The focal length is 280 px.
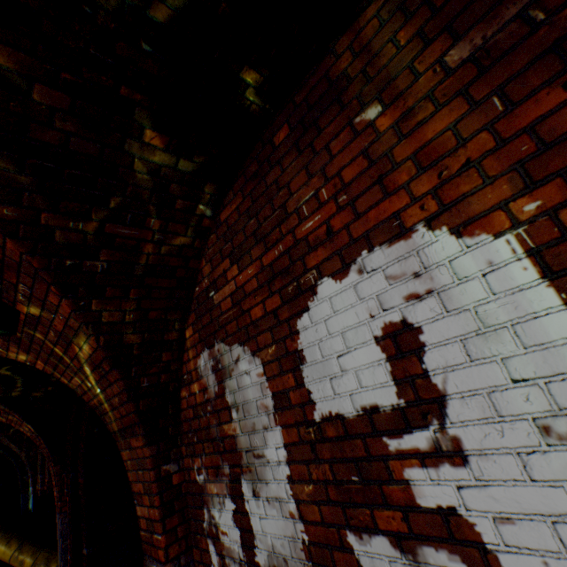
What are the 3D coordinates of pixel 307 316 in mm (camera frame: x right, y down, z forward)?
(132, 179, 1530)

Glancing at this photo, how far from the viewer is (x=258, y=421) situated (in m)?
1.78

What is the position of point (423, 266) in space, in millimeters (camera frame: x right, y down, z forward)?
(555, -68, 1120)

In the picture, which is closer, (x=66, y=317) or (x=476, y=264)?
(x=476, y=264)

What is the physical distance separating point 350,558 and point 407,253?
139 centimetres

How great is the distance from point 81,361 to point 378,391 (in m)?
2.43

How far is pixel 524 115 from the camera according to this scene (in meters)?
0.92

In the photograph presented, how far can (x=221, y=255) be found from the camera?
2162 millimetres

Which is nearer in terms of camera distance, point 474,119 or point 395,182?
point 474,119

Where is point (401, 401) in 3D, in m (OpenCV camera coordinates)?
(0.48, 0.48, 1.16)

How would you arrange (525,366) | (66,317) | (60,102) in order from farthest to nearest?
(66,317), (60,102), (525,366)

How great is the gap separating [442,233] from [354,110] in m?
0.76

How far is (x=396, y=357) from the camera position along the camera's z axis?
1.18m

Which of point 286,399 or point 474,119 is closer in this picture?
point 474,119

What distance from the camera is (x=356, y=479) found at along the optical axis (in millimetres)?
1282

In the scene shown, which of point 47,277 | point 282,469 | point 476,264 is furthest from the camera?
point 47,277

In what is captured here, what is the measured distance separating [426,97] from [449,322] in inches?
35.4

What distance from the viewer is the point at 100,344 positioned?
2080mm

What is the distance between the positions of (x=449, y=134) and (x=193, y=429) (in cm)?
258

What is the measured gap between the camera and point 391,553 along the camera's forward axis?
3.80 ft

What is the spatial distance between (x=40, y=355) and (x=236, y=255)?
7.53 feet

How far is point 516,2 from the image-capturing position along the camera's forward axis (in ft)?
3.12

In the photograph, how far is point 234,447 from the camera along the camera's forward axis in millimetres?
1940
